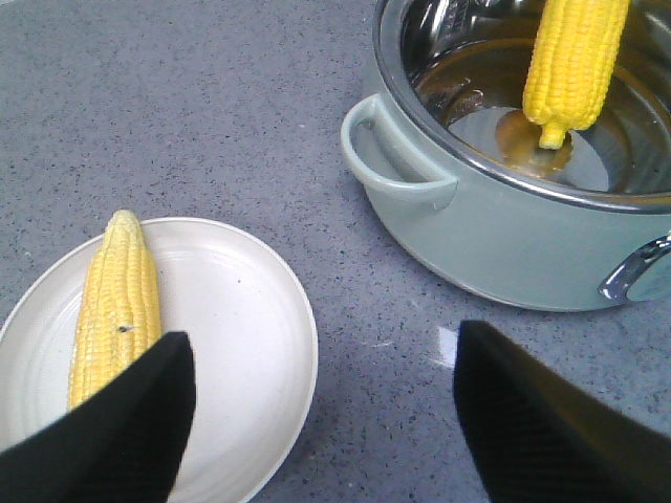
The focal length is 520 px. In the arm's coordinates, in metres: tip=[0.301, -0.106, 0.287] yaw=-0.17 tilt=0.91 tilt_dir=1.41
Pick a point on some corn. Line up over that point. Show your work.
Corn: at (577, 46)
Going straight down, the gripper lands at: (321, 469)
Gap right in the image: about 0.146 m
Gap up in the image: about 0.207 m
Image right, in the arm's axes = (cos(yaw), sin(yaw)) = (cos(-0.17), sin(-0.17)) = (0.986, -0.169)
Image up, in the arm's axes = (-sin(yaw), cos(yaw)) = (0.169, 0.986)
Move = gap right * image right + gap up * image up = 0.146 * (0.986, -0.169) + 0.207 * (0.169, 0.986) = (0.179, 0.179) m
New position = tip + move = (0.301, -0.106) + (0.179, 0.179) = (0.480, 0.073) m
Distance to move = sqrt(0.179^2 + 0.179^2) = 0.253 m
Already lined up (within 0.02 m)? 0.253 >= 0.02, so no
